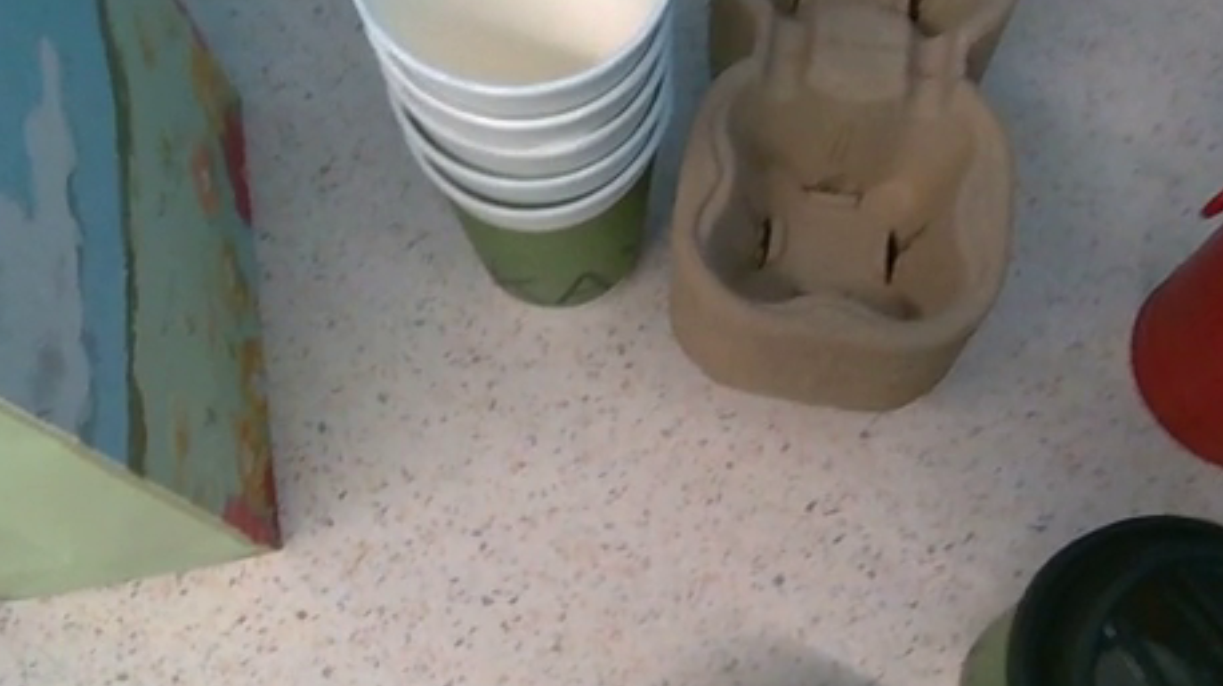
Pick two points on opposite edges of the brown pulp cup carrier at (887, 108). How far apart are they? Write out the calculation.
Real size ~ 9.2 cm
Endpoints: (712, 92), (994, 119)
Size in the image = sqrt((994 - 712)**2 + (119 - 92)**2) = 283 px
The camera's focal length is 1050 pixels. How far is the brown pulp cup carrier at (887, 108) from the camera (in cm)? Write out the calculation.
Distance from the camera = focal length * real size / size in the image = 1050 * 9.2 / 283 = 34.1 cm
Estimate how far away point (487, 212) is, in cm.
32.7
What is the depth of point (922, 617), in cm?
39.1
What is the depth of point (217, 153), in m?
0.41
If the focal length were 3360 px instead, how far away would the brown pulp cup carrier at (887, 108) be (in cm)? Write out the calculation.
Distance from the camera = focal length * real size / size in the image = 3360 * 9.2 / 283 = 109.2 cm
